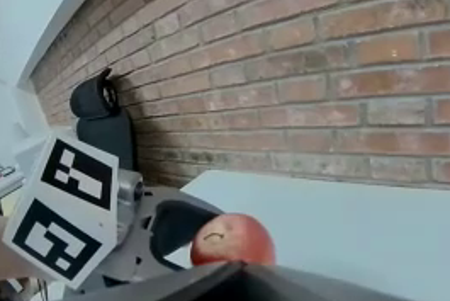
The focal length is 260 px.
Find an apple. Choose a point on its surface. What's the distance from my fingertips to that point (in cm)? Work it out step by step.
Where the fingertips would meet: pixel (241, 262), depth ≈ 10.7 cm
Apple: pixel (230, 242), depth ≈ 21.5 cm
Forward = object depth - fingertip depth = 21.5 - 10.7 = 10.8 cm
Right of the fingertips ≈ -1.7 cm
Down from the fingertips ≈ 3.4 cm
Straight-line distance = √(forward² + right² + down²) = √(10.8² + (-1.7)² + 3.4²) = 11.4 cm
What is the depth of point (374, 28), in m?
0.396
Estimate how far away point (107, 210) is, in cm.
15.9
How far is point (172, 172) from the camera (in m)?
0.926
